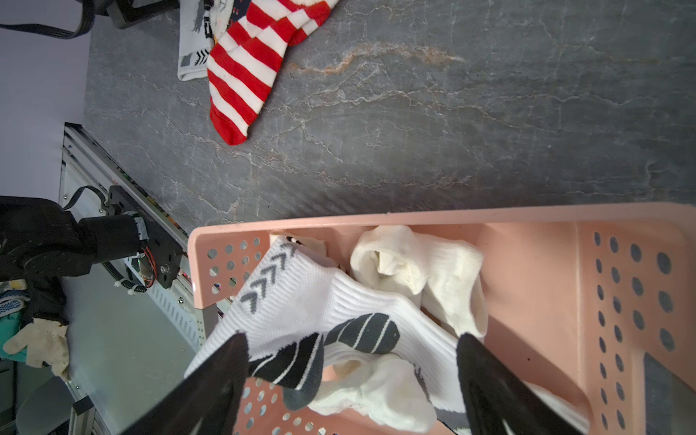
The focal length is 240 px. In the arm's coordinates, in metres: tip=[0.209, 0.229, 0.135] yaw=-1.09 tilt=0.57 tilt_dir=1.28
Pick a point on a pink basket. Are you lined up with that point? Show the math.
Pink basket: pixel (588, 272)
Spot straight below the gripper: (399, 282)
Error right in the picture: about 0.110 m
Error up in the picture: about 0.012 m
Picture right, in the arm's axes = (cos(yaw), sin(yaw)) = (cos(-1.09), sin(-1.09)) = (0.462, -0.887)
Picture up, in the arm's axes = (-sin(yaw), cos(yaw)) = (0.887, 0.462)
Move = error right * picture right + error up * picture up = 0.110 * (0.462, -0.887) + 0.012 * (0.887, 0.462) = (0.061, -0.092) m
New position = tip + move = (0.209, 0.229) + (0.061, -0.092) = (0.270, 0.137) m
Distance to move = sqrt(0.061^2 + (-0.092)^2) = 0.110 m
Lined up (within 0.02 m)? 0.110 >= 0.02, so no
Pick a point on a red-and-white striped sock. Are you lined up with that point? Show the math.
Red-and-white striped sock: pixel (245, 61)
Spot straight below the gripper: (399, 282)
Error right in the picture: about -0.162 m
Error up in the picture: about 0.176 m
Picture right, in the arm's axes = (cos(yaw), sin(yaw)) = (cos(-1.09), sin(-1.09)) = (0.462, -0.887)
Picture up, in the arm's axes = (-sin(yaw), cos(yaw)) = (0.887, 0.462)
Move = error right * picture right + error up * picture up = -0.162 * (0.462, -0.887) + 0.176 * (0.887, 0.462) = (0.081, 0.225) m
New position = tip + move = (0.209, 0.229) + (0.081, 0.225) = (0.290, 0.454) m
Distance to move = sqrt(0.081^2 + 0.225^2) = 0.239 m
Lined up (within 0.02 m)? 0.239 >= 0.02, so no
